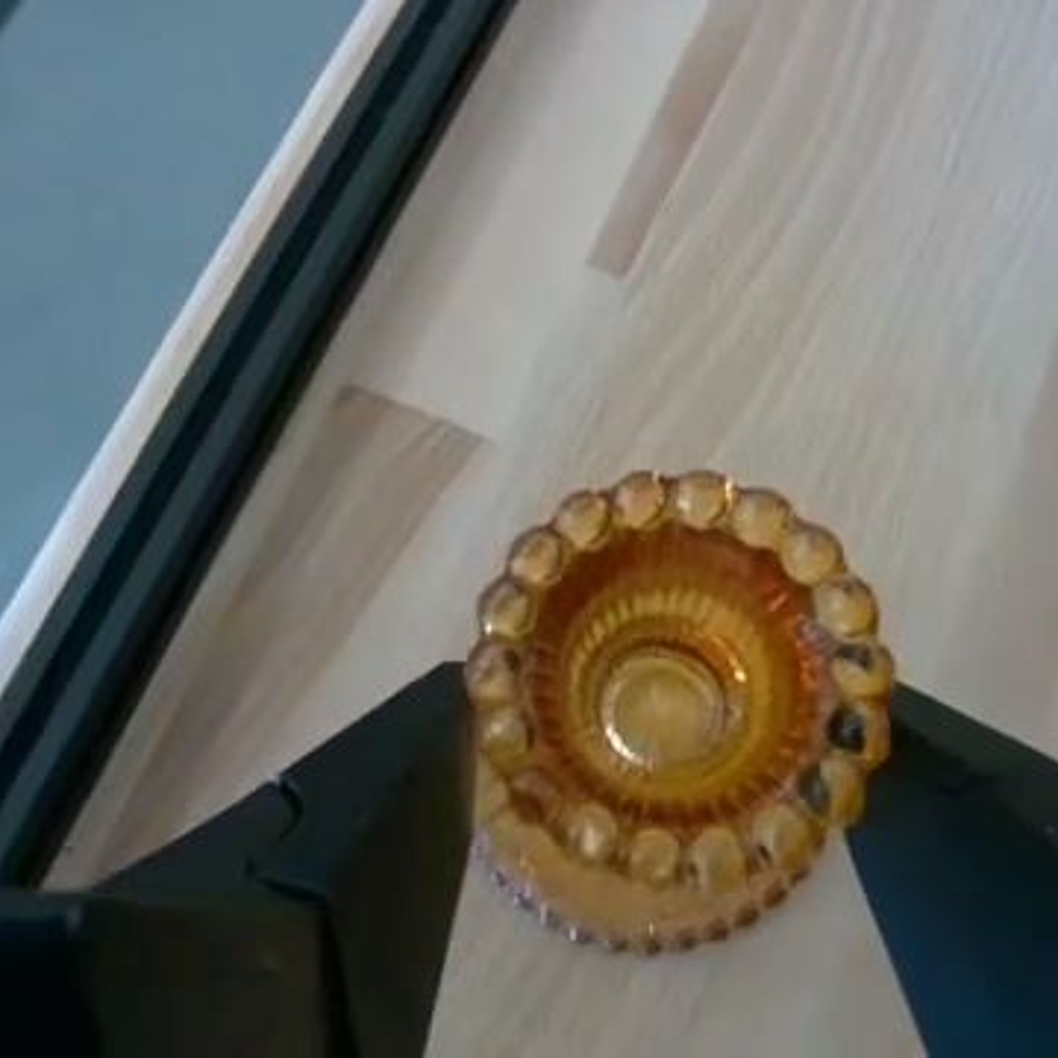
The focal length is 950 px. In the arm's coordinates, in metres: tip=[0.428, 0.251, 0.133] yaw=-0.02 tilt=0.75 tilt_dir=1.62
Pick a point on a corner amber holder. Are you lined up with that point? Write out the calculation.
Corner amber holder: at (683, 662)
Spot straight below the gripper: (657, 704)
Gap right in the image ~ 0.002 m
Gap up in the image ~ 0.001 m
Image right, in the arm's axes = (cos(yaw), sin(yaw)) = (cos(-0.02), sin(-0.02)) = (1.000, -0.020)
Image up, in the arm's axes = (-sin(yaw), cos(yaw)) = (0.020, 1.000)
Move = gap right * image right + gap up * image up = 0.002 * (1.000, -0.020) + 0.001 * (0.020, 1.000) = (0.002, 0.001) m
Target = tip + move = (0.428, 0.251) + (0.002, 0.001) = (0.430, 0.252) m
Distance to move = sqrt(0.002**2 + 0.001**2) = 0.002 m
Lined up (within 0.02 m)? 0.002 < 0.02, so yes
